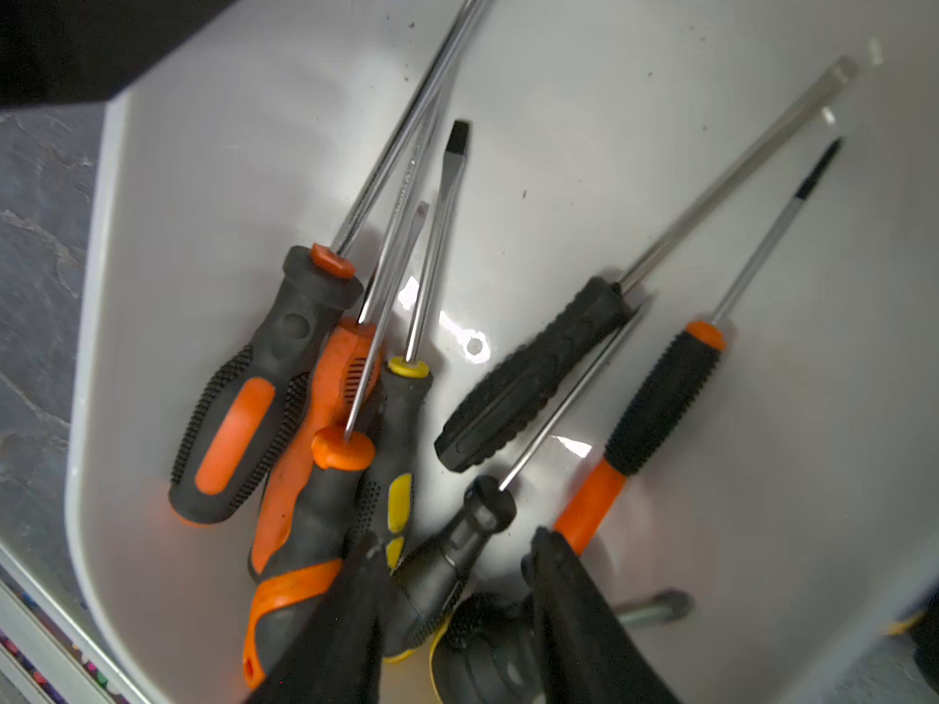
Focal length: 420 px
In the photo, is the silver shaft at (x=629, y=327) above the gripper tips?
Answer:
yes
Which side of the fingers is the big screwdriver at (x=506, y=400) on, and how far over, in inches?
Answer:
0.6 in right
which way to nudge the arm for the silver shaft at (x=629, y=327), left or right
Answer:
right
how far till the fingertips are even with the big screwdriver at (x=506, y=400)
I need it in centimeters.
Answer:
about 4.1 cm
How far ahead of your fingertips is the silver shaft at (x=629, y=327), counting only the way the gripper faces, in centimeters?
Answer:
about 5.3 cm
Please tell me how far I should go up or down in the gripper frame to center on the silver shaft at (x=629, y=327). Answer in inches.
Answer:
1.2 in up
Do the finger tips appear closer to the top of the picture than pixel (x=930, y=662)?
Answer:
yes
